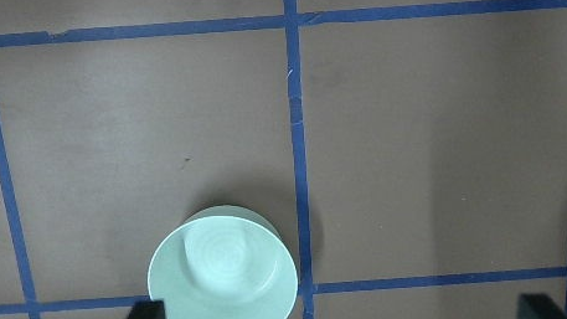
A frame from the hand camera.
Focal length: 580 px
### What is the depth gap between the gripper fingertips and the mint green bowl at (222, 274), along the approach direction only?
32.9cm

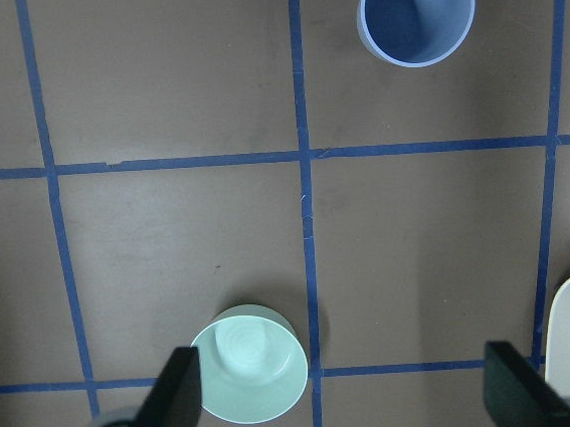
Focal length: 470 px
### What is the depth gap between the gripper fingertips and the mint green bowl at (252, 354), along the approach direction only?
31.7cm

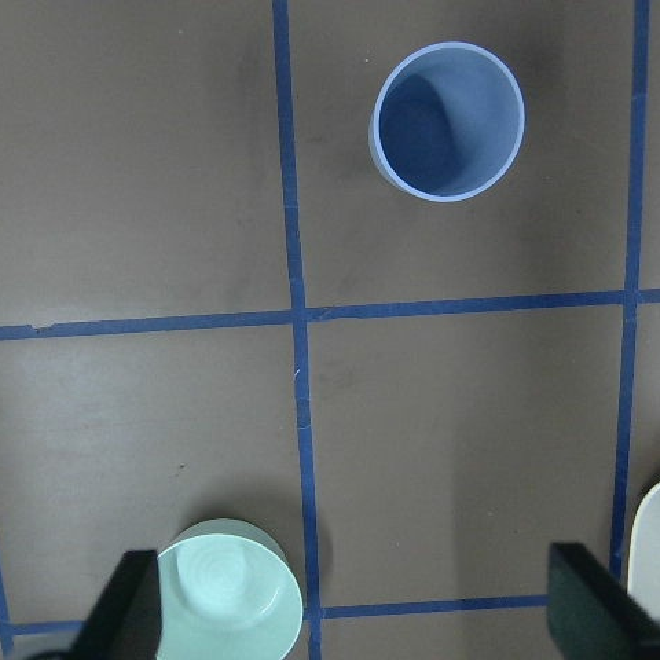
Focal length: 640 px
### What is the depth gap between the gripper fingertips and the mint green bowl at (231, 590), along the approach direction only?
31.5cm

